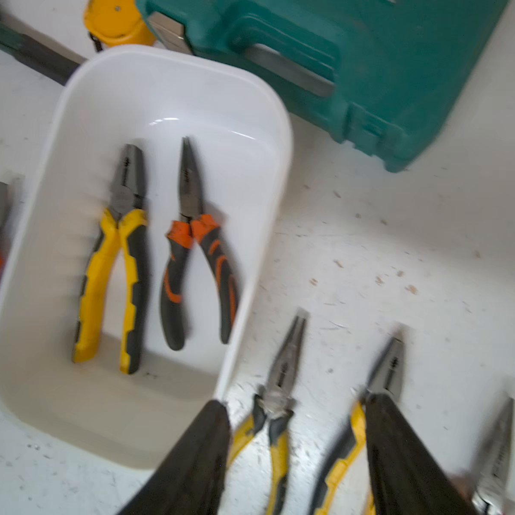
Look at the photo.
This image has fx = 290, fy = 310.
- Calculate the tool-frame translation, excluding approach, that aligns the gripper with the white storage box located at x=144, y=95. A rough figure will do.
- 0.12 metres left, then 0.09 metres up
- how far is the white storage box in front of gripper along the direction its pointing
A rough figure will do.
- Approximately 0.19 metres
